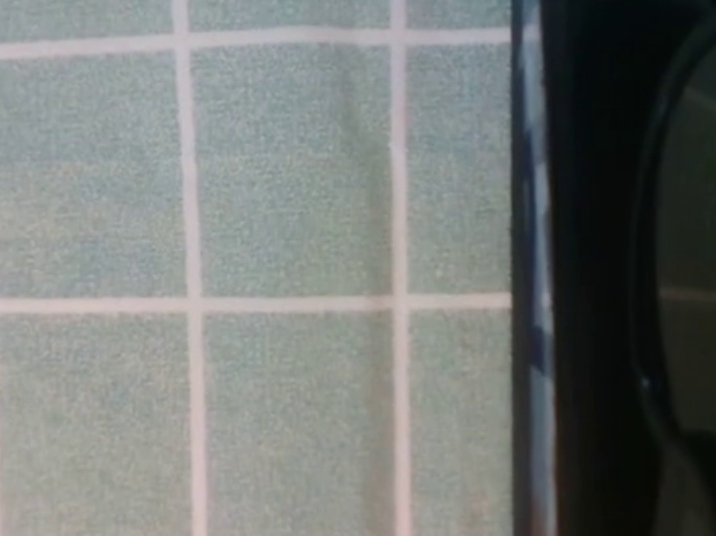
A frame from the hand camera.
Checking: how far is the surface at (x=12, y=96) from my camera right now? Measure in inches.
7.5 in
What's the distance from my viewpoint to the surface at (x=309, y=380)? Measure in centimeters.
18.5 cm
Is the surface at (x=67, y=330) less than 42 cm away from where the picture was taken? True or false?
true
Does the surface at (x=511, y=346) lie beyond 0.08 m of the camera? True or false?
true
